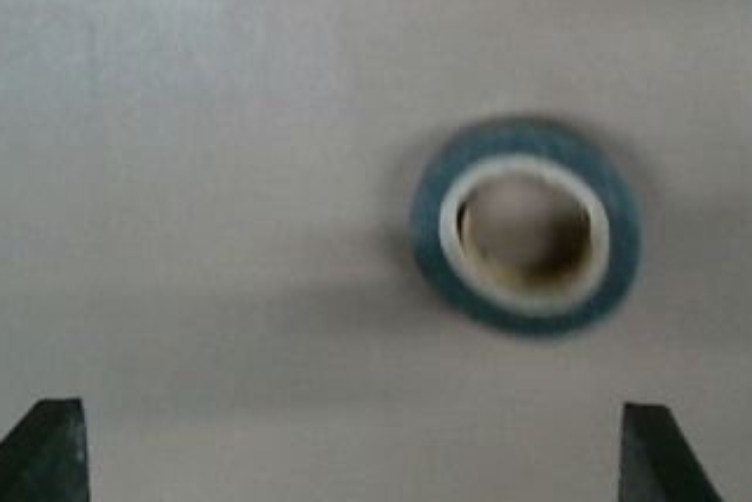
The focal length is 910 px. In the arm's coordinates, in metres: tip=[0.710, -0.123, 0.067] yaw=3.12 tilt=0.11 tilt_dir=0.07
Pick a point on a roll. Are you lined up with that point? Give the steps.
Roll: pixel (525, 226)
Going straight down, the gripper lands at: (397, 337)
Offset right in the image ≈ 0.032 m
Offset up in the image ≈ 0.029 m
Image right, in the arm's axes = (cos(yaw), sin(yaw)) = (cos(3.12), sin(3.12)) = (-1.000, 0.022)
Image up, in the arm's axes = (-sin(yaw), cos(yaw)) = (-0.022, -1.000)
Move = offset right × image right + offset up × image up = 0.032 × (-1.000, 0.022) + 0.029 × (-0.022, -1.000) = (-0.033, -0.028) m
New position = tip + move = (0.710, -0.123) + (-0.033, -0.028) = (0.677, -0.151) m
Distance to move = √((-0.033)² + (-0.028)²) = 0.043 m
Lined up (within 0.02 m)? 0.043 ≥ 0.02, so no
